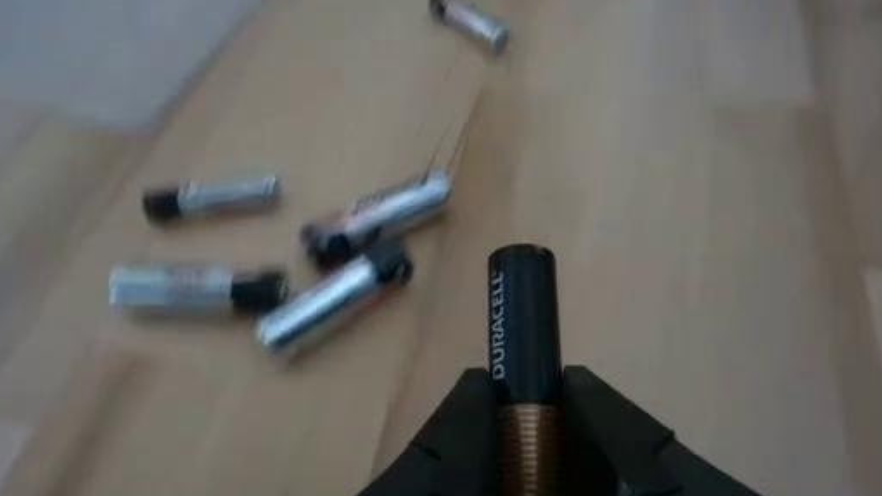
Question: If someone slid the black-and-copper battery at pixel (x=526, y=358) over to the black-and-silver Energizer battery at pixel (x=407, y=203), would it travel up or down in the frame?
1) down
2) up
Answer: 2)

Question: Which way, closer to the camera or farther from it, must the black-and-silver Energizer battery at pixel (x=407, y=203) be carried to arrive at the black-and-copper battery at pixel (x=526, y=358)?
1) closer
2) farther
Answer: 1)

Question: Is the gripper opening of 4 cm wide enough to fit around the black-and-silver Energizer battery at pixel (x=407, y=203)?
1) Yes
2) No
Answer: 1)

